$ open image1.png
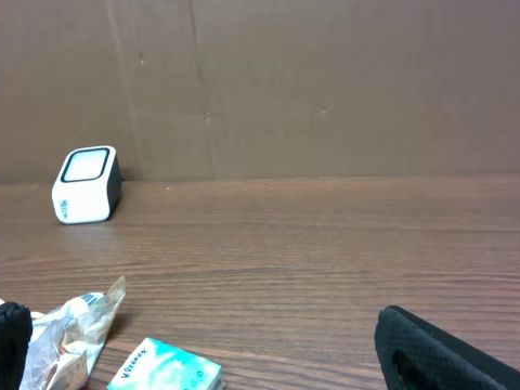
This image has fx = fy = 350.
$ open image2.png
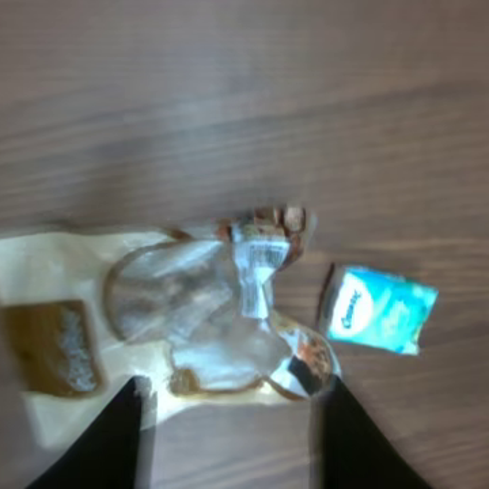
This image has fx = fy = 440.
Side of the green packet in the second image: right.
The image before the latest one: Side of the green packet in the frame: left.
